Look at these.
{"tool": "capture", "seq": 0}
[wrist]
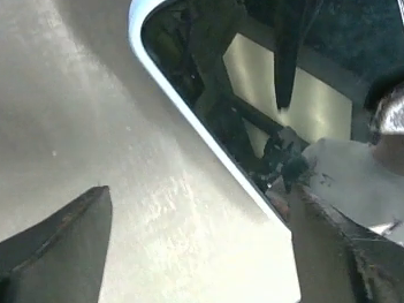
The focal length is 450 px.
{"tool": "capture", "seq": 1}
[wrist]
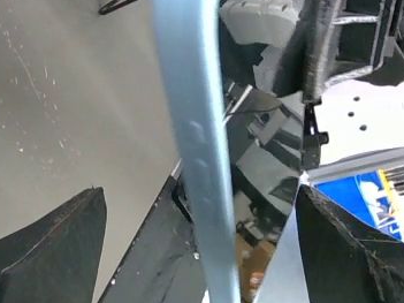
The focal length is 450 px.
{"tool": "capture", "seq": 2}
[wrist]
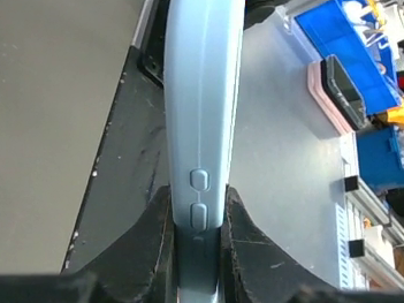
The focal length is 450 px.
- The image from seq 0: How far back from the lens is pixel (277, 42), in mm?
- 126 mm
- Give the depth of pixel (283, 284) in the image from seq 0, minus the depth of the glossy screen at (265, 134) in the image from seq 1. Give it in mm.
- 117 mm
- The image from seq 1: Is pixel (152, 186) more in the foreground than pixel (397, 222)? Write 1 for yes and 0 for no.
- 1
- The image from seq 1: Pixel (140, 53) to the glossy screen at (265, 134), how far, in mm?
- 398 mm
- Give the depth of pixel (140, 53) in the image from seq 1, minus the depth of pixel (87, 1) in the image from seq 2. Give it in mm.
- 102 mm
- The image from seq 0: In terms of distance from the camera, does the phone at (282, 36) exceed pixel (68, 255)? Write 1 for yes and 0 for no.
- 1
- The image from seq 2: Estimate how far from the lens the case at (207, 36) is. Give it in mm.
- 71 mm
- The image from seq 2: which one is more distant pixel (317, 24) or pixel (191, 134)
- pixel (317, 24)
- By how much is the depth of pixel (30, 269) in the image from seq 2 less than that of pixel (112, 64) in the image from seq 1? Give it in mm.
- 168 mm
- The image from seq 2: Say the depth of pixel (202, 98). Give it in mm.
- 76 mm
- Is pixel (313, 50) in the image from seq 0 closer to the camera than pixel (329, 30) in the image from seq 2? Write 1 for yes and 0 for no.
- 1
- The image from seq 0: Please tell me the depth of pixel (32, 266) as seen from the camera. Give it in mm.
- 83 mm
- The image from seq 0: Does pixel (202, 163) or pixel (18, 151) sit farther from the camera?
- pixel (202, 163)
